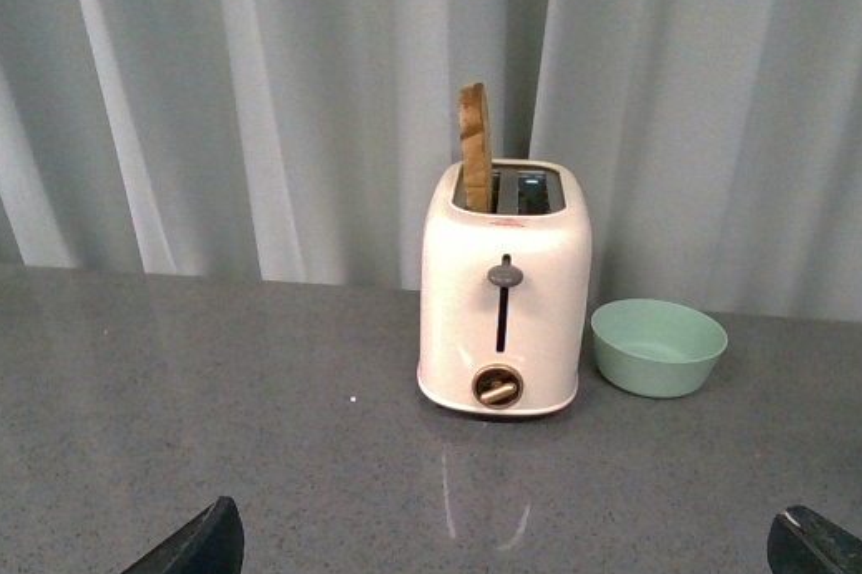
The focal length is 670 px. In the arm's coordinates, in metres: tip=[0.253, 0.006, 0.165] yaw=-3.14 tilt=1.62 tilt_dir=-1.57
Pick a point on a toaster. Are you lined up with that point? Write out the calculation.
Toaster: pixel (502, 292)
Spot straight below the gripper: below the image
Error right in the image: about 0.038 m
Error up in the image: about 0.369 m
Image right, in the arm's axes = (cos(yaw), sin(yaw)) = (cos(-3.14), sin(-3.14)) = (-1.000, -0.002)
Image up, in the arm's axes = (-sin(yaw), cos(yaw)) = (0.002, -1.000)
Move = error right * image right + error up * image up = 0.038 * (-1.000, -0.002) + 0.369 * (0.002, -1.000) = (-0.037, -0.369) m
Target = tip + move = (0.253, 0.006) + (-0.037, -0.369) = (0.216, -0.363) m
Distance to move = sqrt((-0.037)^2 + (-0.369)^2) = 0.371 m
Lined up (within 0.02 m)? 0.371 >= 0.02, so no
